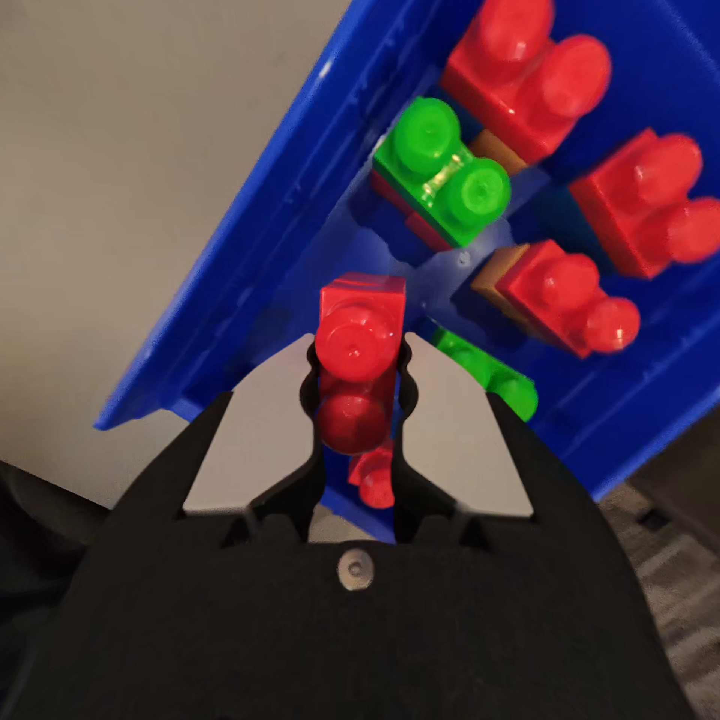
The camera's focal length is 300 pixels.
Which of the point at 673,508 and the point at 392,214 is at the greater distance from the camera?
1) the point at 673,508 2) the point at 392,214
1
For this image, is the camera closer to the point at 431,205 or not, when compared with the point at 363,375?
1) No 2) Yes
1
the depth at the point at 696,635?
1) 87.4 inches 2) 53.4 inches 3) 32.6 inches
2
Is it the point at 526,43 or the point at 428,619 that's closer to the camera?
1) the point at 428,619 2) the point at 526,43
1
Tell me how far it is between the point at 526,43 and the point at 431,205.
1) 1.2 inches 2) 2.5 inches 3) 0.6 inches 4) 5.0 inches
2
